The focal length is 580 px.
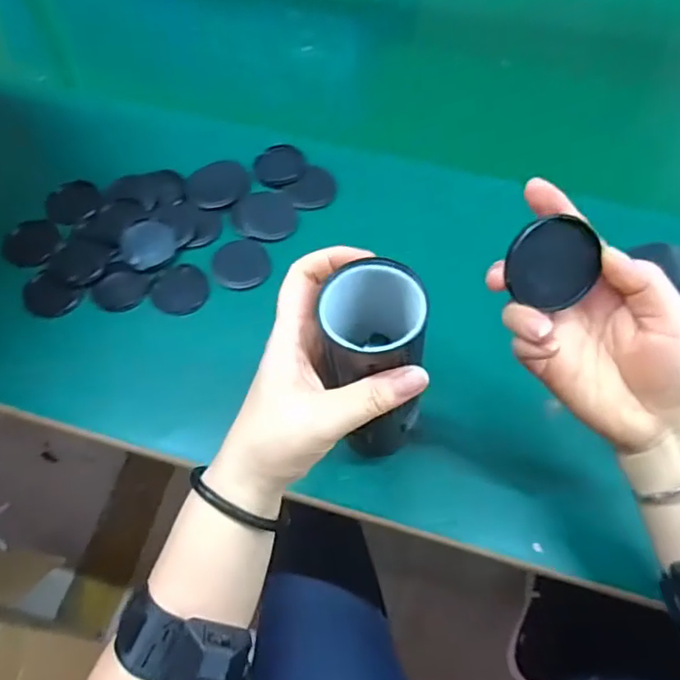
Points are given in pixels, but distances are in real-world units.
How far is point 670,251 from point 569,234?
0.22 metres

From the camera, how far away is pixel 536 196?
1.054 ft

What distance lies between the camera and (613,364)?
13.00 inches

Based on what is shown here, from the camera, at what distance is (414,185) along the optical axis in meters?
0.55

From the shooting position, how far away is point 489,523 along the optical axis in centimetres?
41.4

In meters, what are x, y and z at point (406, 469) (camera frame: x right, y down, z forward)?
(0.047, 0.097, 0.428)

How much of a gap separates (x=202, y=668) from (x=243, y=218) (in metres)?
0.39

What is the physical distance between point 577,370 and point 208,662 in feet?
0.79

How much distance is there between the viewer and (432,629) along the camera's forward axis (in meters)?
1.02

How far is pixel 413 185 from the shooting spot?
0.55 metres

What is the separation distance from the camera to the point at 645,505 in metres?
0.34

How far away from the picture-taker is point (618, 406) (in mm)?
328

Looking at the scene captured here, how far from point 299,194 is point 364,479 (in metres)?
0.28

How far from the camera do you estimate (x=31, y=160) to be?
0.58 m

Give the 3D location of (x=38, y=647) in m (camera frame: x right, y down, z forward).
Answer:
(-0.395, 0.401, 0.708)

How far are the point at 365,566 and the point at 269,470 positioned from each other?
0.41 metres

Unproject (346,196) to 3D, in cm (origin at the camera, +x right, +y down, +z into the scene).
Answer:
(0.3, -13.1, 55.1)

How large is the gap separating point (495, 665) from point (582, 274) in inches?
35.19
